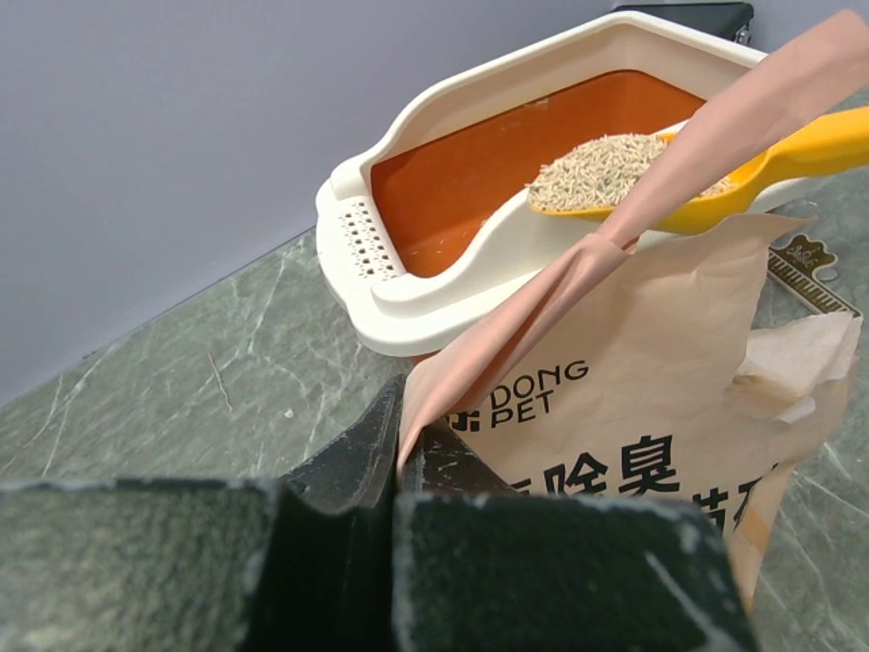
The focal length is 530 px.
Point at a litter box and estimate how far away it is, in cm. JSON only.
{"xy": [429, 234], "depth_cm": 60.8}
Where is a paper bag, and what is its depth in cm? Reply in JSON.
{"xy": [649, 394], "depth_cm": 15.8}
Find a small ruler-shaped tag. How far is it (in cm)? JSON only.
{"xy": [794, 265], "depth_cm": 44.8}
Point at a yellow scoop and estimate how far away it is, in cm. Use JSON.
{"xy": [831, 146], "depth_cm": 24.5}
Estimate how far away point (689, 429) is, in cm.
16.8
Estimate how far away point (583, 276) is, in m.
0.108
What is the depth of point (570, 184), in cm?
28.0
